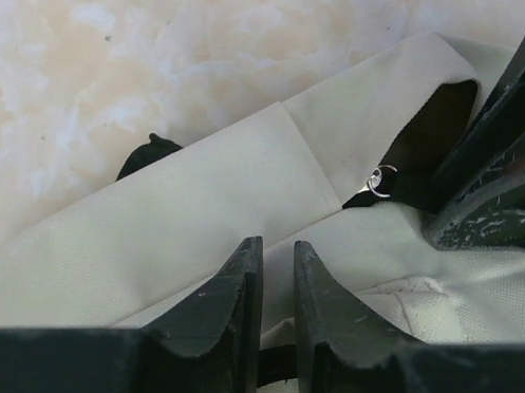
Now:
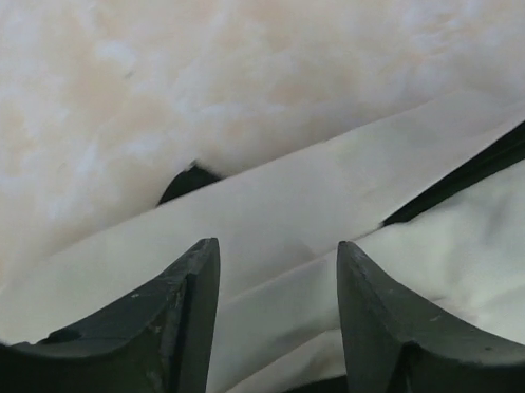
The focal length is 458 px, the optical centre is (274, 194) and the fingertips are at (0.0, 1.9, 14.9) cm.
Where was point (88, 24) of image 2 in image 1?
out of view
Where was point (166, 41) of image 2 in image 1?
[145, 0]
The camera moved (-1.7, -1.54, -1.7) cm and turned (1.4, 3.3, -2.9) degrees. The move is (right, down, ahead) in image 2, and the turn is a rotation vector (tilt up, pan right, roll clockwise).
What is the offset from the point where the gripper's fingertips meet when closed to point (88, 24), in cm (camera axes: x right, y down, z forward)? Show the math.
Match in image 1: out of view, so can't triangulate
Estimated depth ≈ 26.1 cm
Right of the camera ≈ -10.7 cm
Down from the camera ≈ -9.8 cm
From the fingertips = (right, down, depth) - fingertips = (-10.7, -9.8, 26.1) - (0.0, 1.9, 14.9) = (-10.7, -11.7, 11.2) cm
Is that point where the fingertips would close? no
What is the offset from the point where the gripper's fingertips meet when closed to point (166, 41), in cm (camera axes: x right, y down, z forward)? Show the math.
Match in image 1: (145, 0)
Lens distortion: small
With the camera's turn undone = (145, 0) rotated by (-1.4, -3.3, 2.9) degrees = (127, 3)
Parallax in x = 127 - 166 = -39 px
Pixels from centre = 127 - 274 = -147 px
Depth = (focal length * move right - pixels from centre * move ahead) / parallax = (458 * (-1.7) - (-147) * (-1.7)) / (-39) = (-778.6 - 249.9) / (-39) = -1028.5 / (-39) = 26.4 cm
Right of the camera = (x - centre x) * depth / focal length = (166 - 274) * 26.4 / 458 = -6.2 cm
Down from the camera = (y - centre y) * depth / focal length = (41 - 194) * 26.4 / 458 = -8.8 cm
From the fingertips = (right, down, depth) - fingertips = (-6.2, -8.8, 26.4) - (0.0, 1.9, 14.9) = (-6.2, -10.7, 11.5) cm
Is that point where the fingertips would close? no
